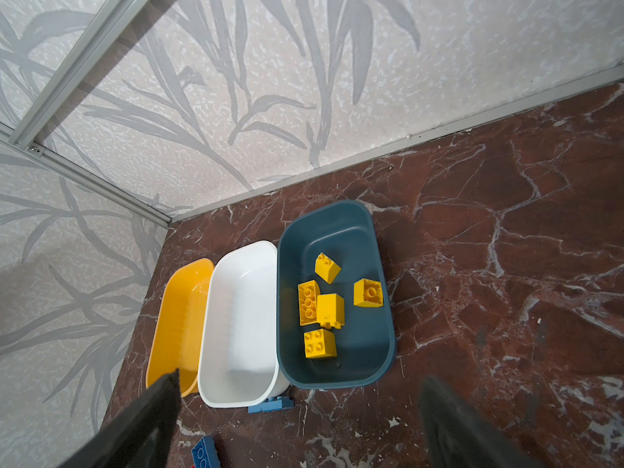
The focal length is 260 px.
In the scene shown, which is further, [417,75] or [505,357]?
[417,75]

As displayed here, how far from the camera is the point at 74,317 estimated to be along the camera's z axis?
2.128 feet

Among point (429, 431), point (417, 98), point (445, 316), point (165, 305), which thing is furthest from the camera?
point (165, 305)

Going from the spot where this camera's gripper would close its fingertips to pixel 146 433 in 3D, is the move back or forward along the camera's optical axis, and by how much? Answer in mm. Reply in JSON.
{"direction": "back", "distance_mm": 23}

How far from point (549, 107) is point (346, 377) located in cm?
44.7

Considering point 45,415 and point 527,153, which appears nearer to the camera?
point 527,153

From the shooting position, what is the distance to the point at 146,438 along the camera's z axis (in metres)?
0.07

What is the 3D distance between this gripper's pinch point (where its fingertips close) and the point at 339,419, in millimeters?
324

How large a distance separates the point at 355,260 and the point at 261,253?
18.1 cm

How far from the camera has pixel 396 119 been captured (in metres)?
0.49

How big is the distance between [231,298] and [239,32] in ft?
1.41

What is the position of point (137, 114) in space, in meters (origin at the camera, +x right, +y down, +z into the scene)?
(-0.360, -0.231, 0.521)

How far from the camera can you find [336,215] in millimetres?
444

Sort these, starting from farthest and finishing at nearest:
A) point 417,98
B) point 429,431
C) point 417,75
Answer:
point 417,98 > point 417,75 > point 429,431

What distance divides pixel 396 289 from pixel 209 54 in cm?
44.9

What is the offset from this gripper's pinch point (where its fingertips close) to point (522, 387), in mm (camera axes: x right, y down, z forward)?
(224, 98, 193)

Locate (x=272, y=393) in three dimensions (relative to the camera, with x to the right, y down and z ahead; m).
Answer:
(-0.056, 0.207, 0.362)

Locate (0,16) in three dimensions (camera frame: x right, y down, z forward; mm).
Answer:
(-479, -315, 376)

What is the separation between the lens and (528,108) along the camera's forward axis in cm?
41.1

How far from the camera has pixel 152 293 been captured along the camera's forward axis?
726mm

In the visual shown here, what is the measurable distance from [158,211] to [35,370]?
0.48 metres

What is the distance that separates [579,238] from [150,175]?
0.85 meters

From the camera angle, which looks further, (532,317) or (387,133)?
(387,133)

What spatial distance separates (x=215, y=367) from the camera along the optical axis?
447 mm

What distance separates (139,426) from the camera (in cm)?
6.7

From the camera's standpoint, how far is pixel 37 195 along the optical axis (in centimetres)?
61.7

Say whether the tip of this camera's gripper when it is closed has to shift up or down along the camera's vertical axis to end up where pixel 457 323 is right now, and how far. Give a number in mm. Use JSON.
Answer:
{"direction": "down", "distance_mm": 52}
